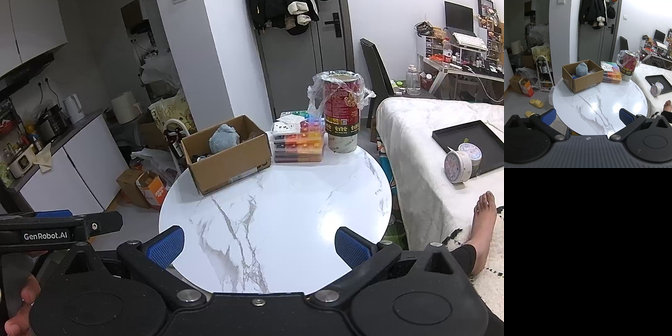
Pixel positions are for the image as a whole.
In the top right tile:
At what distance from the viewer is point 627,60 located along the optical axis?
562 mm

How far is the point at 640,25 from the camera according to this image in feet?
5.121

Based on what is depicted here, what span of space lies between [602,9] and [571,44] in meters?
0.909

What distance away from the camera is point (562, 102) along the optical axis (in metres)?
0.467

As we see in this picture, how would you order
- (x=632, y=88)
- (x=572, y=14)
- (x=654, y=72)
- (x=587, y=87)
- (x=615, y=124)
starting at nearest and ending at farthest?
1. (x=615, y=124)
2. (x=587, y=87)
3. (x=632, y=88)
4. (x=572, y=14)
5. (x=654, y=72)

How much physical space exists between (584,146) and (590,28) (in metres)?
2.031

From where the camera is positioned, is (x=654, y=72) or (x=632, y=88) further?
(x=654, y=72)

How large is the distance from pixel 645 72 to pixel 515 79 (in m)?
2.138

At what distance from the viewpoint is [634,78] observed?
1.258 meters

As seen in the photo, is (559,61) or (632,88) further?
(559,61)

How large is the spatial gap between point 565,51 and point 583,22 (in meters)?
0.905

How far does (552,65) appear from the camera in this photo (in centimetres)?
123.3

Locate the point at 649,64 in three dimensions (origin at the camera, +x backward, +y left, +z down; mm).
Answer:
(-1923, -1485, -481)

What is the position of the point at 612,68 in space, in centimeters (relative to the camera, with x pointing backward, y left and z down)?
(-67.6, -17.5, -11.5)

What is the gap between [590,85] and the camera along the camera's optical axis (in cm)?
55.0

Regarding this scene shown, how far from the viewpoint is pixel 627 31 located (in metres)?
1.693

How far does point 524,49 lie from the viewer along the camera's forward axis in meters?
1.603
